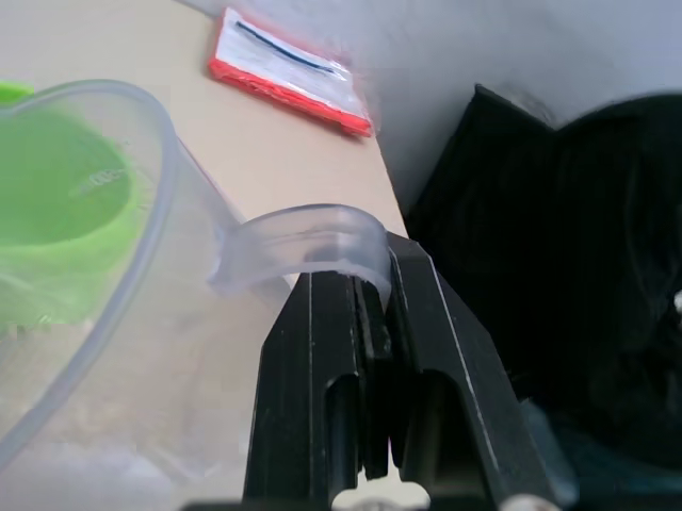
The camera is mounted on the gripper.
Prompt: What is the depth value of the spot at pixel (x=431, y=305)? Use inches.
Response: 2.6 inches

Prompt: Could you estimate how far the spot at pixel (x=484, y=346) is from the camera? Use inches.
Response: 2.4 inches

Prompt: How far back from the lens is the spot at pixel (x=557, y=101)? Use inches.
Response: 32.0 inches

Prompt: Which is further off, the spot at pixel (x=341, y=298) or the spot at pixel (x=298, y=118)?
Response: the spot at pixel (x=298, y=118)

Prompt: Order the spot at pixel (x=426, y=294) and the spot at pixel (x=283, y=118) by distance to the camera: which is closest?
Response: the spot at pixel (x=426, y=294)

